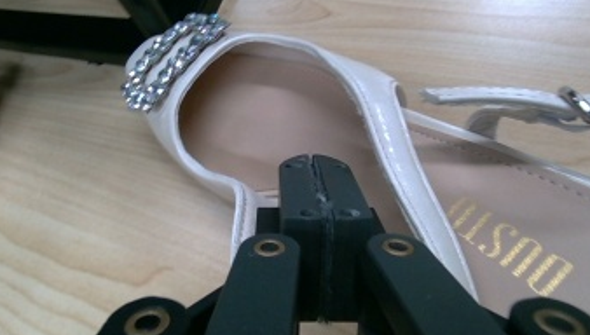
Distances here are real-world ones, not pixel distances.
### What is the Euclidean distance between point 98,39 and point 430,262?
24.6 cm

### How far is it from point 88,143 over to point 295,35?
13.6 cm

### What distance is point 98,39 from the camera at?
23.6 cm

### Along the viewing direction, how far away is point 14,91?
25.3 cm

### If I drew a straight line from point 477,225 to point 482,217, how long would it be?
0.3 cm

### What is the depth value of point 88,143?
21.8 cm

### What distance separates point 477,225 from the camera?
11.8 cm

### Estimate the distance from the camera to point 430,262.
6.7 cm

